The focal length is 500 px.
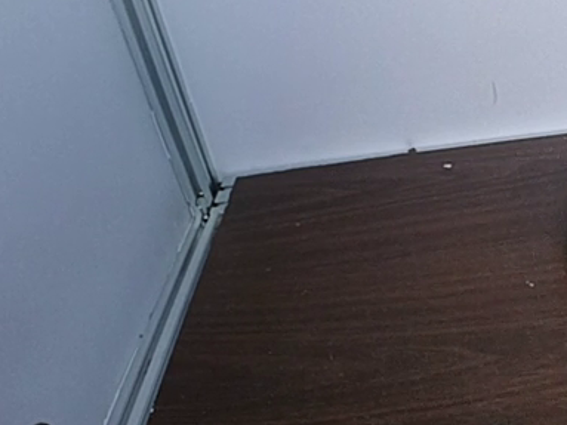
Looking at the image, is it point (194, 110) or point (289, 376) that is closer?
point (289, 376)

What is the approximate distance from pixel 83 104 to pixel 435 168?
0.989 feet

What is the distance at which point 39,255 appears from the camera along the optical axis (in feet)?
0.902

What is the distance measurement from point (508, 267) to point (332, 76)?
0.246 meters

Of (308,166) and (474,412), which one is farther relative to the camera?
(308,166)

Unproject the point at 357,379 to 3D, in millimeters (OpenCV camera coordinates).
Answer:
(42, 95, 270)

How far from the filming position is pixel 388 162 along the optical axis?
1.501 ft

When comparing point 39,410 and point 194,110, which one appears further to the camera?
point 194,110

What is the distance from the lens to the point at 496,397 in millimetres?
234

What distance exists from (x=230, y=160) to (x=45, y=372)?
0.312 metres

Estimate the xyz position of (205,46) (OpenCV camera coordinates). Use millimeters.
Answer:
(-75, -159, 456)

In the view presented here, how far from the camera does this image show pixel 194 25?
0.446 metres

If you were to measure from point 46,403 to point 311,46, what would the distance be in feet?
1.203

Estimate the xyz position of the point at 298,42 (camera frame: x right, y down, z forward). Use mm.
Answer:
(14, -158, 444)

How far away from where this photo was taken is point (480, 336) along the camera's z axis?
270 millimetres

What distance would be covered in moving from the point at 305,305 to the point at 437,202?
143 millimetres

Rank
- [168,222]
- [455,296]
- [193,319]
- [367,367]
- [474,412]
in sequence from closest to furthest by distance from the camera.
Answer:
[474,412] → [367,367] → [455,296] → [193,319] → [168,222]

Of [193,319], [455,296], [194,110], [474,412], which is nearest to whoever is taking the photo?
[474,412]

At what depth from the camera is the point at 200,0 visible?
43.2 centimetres

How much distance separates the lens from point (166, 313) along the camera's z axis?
369 mm

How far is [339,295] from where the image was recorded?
1.082ft

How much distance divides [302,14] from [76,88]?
0.702ft

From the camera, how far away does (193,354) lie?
31.4 cm
